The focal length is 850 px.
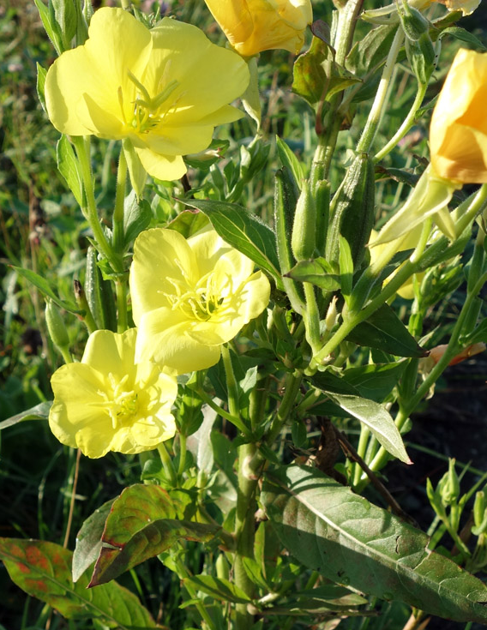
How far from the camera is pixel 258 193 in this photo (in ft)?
7.02

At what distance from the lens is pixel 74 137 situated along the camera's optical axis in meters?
0.71

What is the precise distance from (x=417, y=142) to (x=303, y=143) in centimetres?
33

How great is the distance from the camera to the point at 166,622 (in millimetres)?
1294

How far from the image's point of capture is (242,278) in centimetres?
70

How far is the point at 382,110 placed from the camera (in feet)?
2.22

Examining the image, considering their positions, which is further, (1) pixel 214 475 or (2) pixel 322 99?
(1) pixel 214 475

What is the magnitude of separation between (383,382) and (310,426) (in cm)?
92

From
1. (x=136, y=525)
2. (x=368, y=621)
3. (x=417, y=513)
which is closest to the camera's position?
(x=136, y=525)

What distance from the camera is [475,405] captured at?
1937 millimetres

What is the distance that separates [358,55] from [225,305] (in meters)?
0.23

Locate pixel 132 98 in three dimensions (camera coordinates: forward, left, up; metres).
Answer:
(0.66, 0.09, 0.17)

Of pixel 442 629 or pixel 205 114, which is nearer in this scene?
pixel 205 114

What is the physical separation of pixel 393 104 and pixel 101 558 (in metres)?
1.76

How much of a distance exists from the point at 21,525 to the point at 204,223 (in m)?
1.02

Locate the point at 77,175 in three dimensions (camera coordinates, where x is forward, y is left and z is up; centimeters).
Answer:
(75, 14, 12)

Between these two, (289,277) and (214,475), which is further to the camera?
(214,475)

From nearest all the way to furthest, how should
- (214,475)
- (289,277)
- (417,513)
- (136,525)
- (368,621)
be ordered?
(289,277) < (136,525) < (214,475) < (368,621) < (417,513)

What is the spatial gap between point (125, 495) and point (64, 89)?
1.18 ft

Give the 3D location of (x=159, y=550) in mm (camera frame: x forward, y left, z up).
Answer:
(755, 73, -208)

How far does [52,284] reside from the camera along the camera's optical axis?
1.68 m

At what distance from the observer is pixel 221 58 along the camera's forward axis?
0.68 meters

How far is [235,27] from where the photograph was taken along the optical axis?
2.26ft
